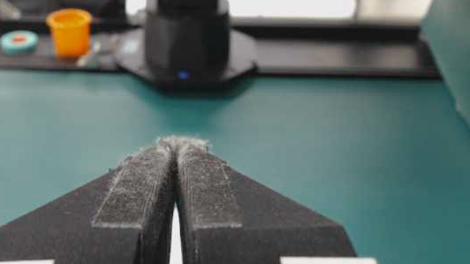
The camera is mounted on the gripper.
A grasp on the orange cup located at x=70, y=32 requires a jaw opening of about 2.0 inches.
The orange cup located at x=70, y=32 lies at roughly 30.1 inches from the camera.
